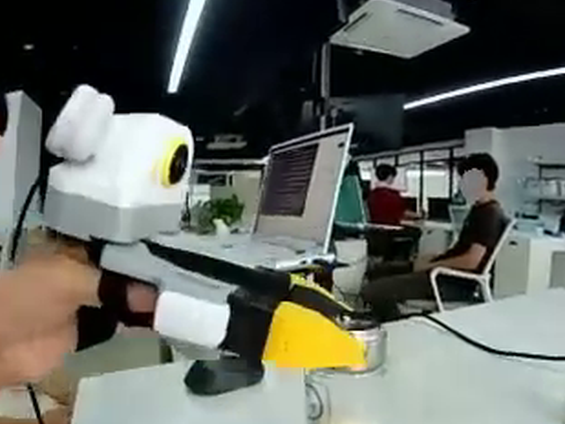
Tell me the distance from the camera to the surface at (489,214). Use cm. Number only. 179
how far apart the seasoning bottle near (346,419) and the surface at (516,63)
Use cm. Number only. 476
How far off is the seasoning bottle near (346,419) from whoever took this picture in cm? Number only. 18
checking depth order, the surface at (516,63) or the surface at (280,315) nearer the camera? surface at (280,315)
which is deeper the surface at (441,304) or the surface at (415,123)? surface at (415,123)
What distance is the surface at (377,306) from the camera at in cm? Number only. 196
